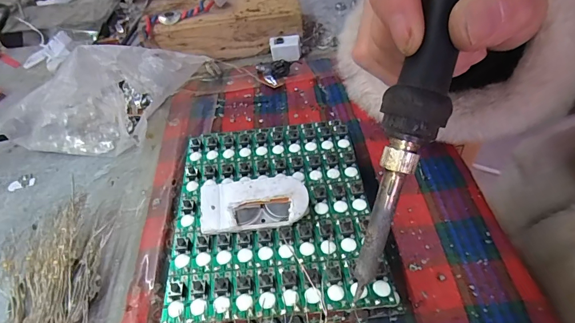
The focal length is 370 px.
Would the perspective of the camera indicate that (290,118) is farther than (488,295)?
Yes

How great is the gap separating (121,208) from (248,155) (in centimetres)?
9.1

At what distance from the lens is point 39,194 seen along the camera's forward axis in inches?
9.75

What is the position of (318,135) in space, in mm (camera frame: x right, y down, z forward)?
(18, -15, 219)

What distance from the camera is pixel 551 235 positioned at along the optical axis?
0.316 metres

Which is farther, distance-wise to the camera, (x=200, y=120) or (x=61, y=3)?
(x=61, y=3)

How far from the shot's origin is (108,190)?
24.5 cm

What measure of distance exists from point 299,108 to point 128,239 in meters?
0.151

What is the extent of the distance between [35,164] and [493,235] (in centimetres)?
30.2

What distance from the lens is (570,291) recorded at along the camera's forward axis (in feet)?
0.907

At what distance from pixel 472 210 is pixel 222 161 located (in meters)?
0.143

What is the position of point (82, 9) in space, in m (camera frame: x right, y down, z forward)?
(-0.232, -0.172, 0.418)

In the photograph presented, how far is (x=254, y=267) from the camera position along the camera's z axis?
0.536 feet

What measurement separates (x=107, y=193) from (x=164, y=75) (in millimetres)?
91

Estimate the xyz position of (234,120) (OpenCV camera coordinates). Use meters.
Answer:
(-0.041, -0.032, 0.281)

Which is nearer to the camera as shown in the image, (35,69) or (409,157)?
(409,157)

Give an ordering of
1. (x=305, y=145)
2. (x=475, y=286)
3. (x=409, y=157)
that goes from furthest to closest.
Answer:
(x=305, y=145), (x=475, y=286), (x=409, y=157)

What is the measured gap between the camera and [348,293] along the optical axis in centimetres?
15.2

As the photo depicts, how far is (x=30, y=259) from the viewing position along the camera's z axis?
196 mm

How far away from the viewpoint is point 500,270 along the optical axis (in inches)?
7.20

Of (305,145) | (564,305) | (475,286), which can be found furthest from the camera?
(564,305)

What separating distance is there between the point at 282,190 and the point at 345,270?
47 millimetres

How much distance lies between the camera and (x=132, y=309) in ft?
0.590
